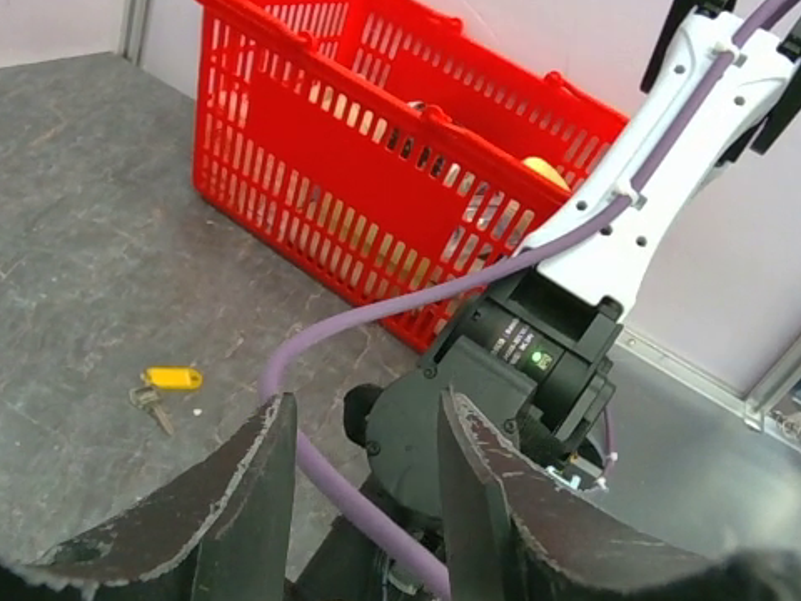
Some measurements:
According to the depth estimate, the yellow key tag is 23.8 in from the camera.
